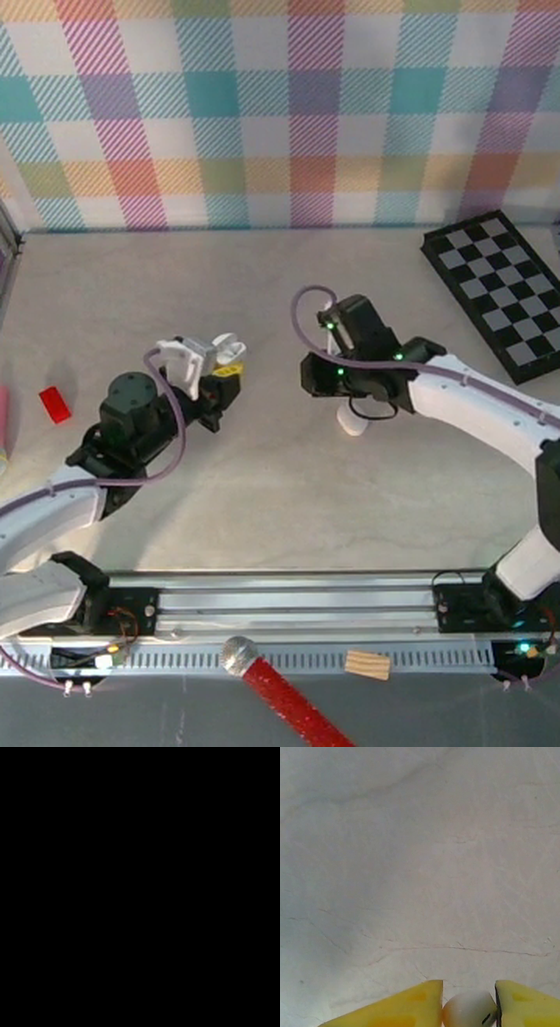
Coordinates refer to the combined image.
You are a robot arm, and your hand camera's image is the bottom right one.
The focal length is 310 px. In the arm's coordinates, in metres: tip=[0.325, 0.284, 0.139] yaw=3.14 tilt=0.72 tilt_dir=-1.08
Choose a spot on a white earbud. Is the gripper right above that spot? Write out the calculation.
White earbud: at (468, 1014)
Where the gripper would land: (469, 996)
Error right in the image: about 0.002 m
Error up in the image: about -0.003 m
Image right, in the arm's axes = (cos(yaw), sin(yaw)) = (cos(3.14), sin(3.14)) = (-1.000, 0.002)
Image up, in the arm's axes = (-sin(yaw), cos(yaw)) = (-0.002, -1.000)
Move = error right * image right + error up * image up = 0.002 * (-1.000, 0.002) + (-0.003) * (-0.002, -1.000) = (-0.002, 0.003) m
New position = tip + move = (0.325, 0.284) + (-0.002, 0.003) = (0.323, 0.287) m
Length of the move = sqrt((-0.002)^2 + 0.003^2) = 0.004 m
Lined up (within 0.02 m)? 0.004 < 0.02, so yes
